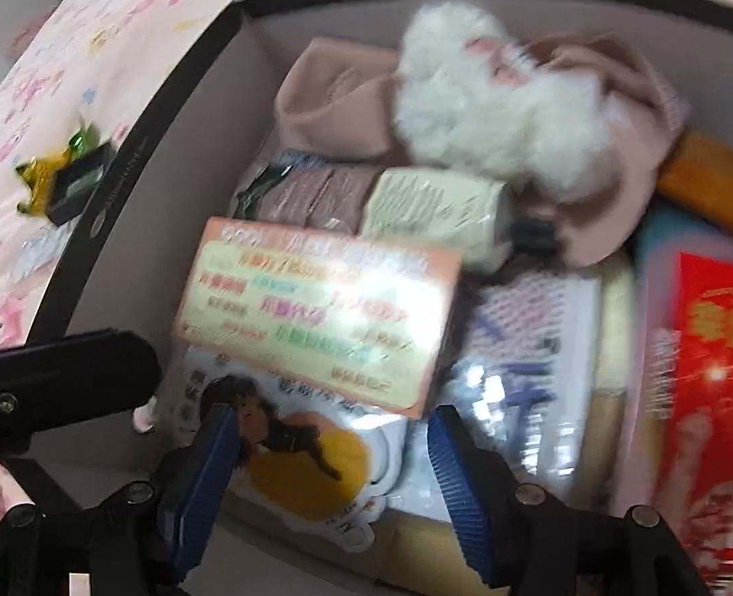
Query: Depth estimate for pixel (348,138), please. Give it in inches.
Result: 6.4in
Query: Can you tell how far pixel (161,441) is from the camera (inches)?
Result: 6.8in
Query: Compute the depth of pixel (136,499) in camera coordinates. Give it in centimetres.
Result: 6.9cm
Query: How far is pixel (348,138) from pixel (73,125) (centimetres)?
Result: 39.7cm
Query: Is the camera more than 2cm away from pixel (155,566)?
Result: yes
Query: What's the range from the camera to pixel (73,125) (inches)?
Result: 14.0in
